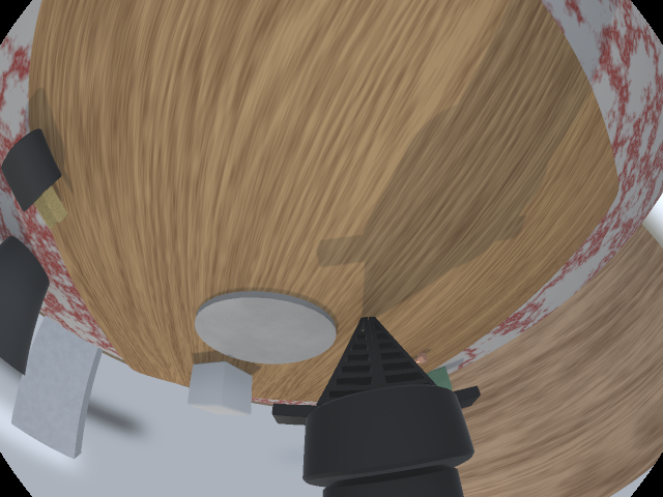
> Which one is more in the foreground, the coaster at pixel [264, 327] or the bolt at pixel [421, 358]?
That would be the coaster.
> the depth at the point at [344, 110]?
The camera is 6.3 centimeters from the point at [344, 110].
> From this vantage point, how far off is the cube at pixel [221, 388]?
15.4 centimeters, roughly.
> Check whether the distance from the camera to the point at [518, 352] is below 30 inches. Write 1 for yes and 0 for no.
1
